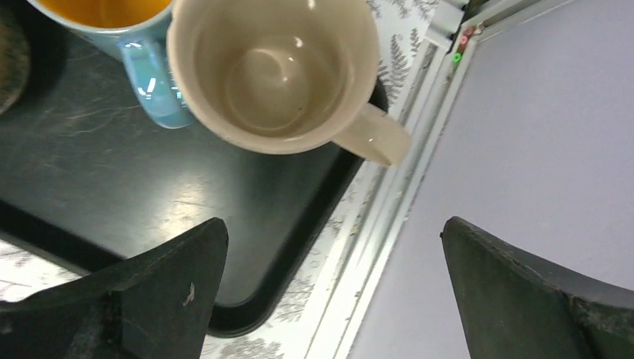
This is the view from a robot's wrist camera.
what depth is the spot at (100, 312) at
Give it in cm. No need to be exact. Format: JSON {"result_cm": 7}
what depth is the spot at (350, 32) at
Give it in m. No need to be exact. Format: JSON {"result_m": 0.19}
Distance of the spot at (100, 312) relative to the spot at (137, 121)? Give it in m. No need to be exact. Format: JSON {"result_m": 0.25}
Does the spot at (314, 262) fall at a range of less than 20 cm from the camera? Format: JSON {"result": false}
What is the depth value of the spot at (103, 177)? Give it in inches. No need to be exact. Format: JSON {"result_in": 12}
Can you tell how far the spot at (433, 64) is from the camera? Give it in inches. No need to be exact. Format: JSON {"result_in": 14}
